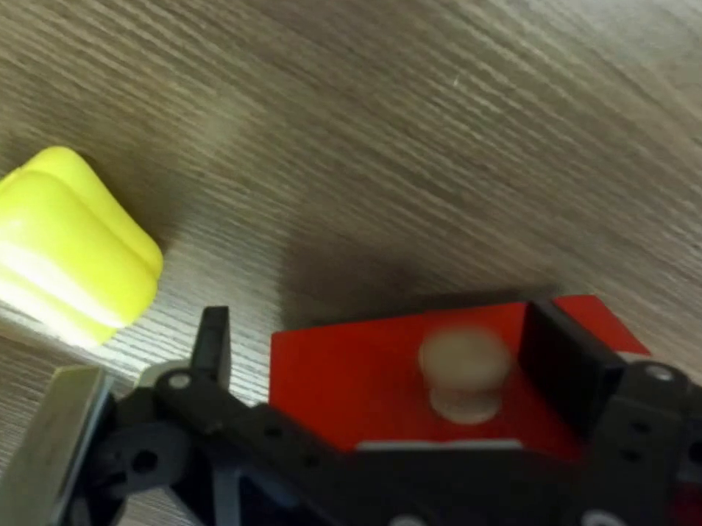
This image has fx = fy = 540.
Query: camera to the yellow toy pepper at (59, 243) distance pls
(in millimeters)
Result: approximately 158 millimeters
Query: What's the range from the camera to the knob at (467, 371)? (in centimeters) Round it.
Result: approximately 15 centimeters
